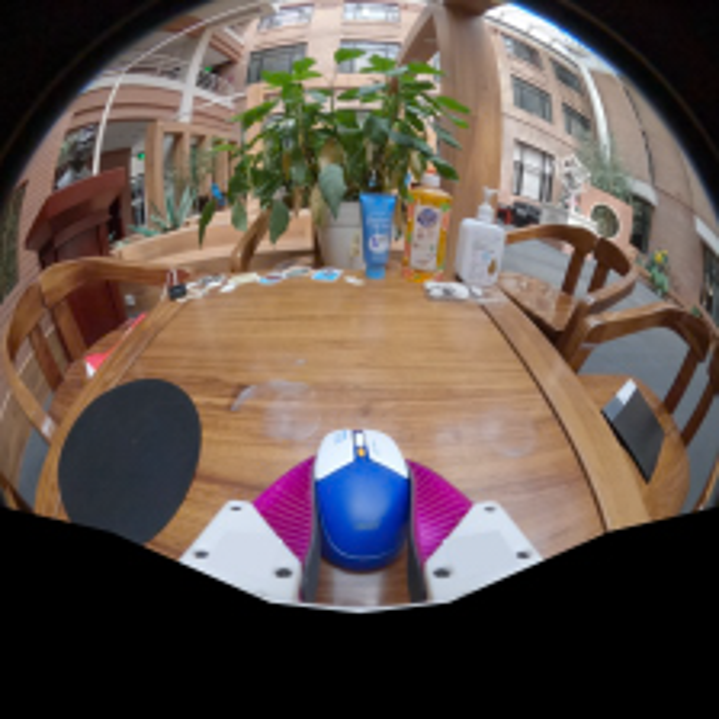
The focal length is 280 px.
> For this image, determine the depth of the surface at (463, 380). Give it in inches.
11.2 inches
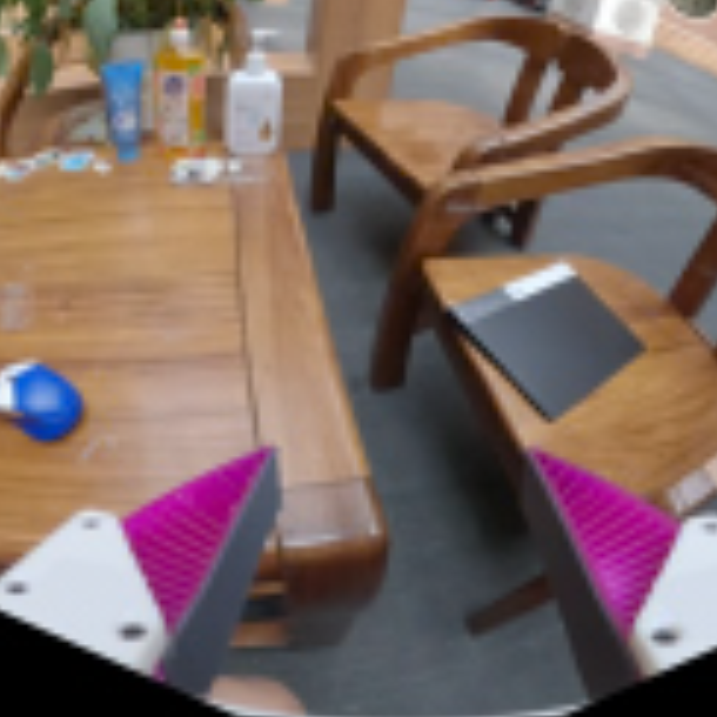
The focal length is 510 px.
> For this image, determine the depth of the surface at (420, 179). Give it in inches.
42.3 inches
